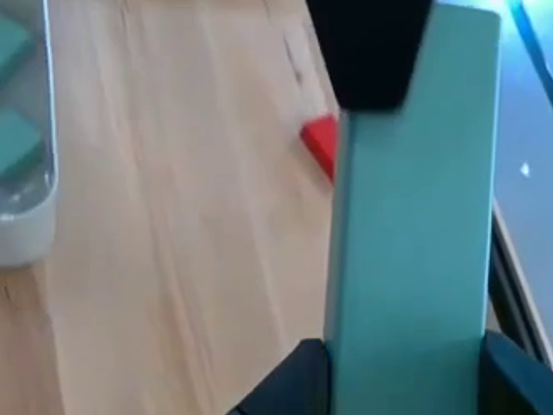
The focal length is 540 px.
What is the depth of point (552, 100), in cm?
197.7
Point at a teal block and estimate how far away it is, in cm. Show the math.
Location: (417, 152)
Opposite edges: (332, 237), (488, 246)
Size in the image = √((488 - 332)² + (246 - 237)²) = 156 px
True size ≈ 2.9 cm
Depth = focal length · true size / size in the image = 540 · 2.9 / 156 = 10.0 cm
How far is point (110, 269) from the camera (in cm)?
34.5
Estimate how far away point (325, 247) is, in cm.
40.9
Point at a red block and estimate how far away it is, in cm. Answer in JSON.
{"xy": [320, 127], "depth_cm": 42.9}
